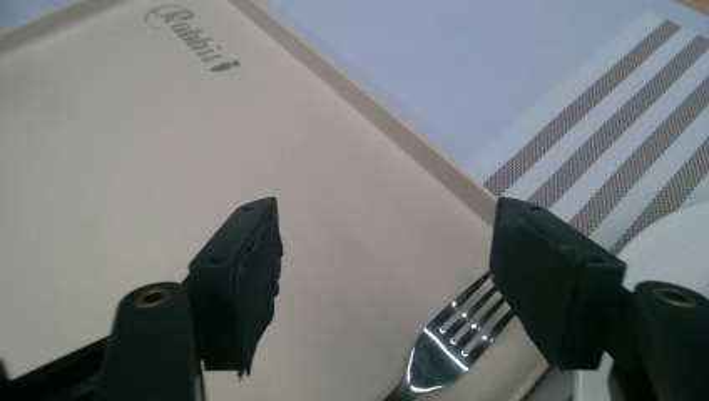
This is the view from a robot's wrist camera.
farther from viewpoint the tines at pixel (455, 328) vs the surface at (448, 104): surface at (448, 104)
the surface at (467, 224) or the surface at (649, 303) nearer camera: surface at (649, 303)
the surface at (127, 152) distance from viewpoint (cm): 21.7
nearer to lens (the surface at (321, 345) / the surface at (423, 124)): surface at (321, 345)
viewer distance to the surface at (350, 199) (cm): 19.8
